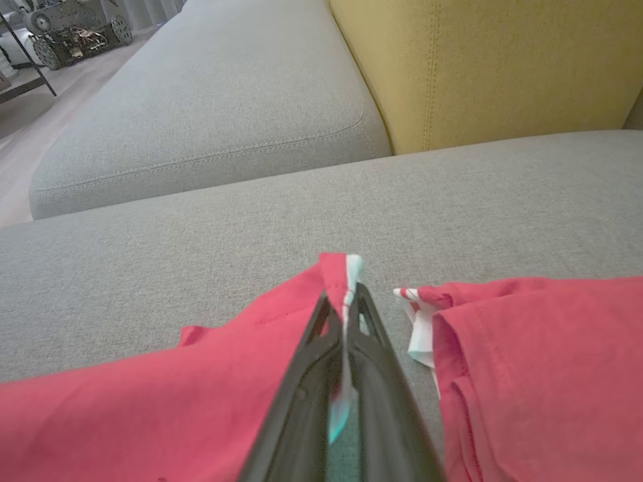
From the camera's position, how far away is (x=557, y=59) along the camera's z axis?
0.351 m

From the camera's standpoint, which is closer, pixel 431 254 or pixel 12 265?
pixel 431 254

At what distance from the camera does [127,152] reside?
0.484 meters

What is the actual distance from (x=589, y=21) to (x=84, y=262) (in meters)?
0.524

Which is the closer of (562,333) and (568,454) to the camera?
(568,454)

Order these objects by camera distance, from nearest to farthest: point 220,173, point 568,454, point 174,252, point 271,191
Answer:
point 568,454, point 174,252, point 271,191, point 220,173

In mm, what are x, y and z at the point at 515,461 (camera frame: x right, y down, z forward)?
(64, 72, 98)

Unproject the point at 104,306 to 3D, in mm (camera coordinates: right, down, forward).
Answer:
(-145, 44, 225)

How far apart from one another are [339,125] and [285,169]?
98mm

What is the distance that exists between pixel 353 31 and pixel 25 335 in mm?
737

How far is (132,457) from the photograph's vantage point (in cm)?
12.7

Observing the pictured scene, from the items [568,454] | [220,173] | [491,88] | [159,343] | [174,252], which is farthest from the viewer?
[220,173]

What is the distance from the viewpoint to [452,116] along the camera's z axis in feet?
1.322

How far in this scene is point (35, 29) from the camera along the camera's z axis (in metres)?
2.462

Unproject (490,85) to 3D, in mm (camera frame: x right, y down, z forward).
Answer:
(190, -175, 371)

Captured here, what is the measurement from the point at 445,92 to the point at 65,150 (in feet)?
1.772

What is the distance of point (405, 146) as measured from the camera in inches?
18.88

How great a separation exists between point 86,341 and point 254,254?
11.7 cm

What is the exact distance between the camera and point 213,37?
791 mm

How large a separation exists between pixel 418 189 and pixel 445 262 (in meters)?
0.088

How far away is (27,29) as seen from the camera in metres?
2.504

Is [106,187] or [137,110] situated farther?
[137,110]

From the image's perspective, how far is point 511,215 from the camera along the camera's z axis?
230 mm
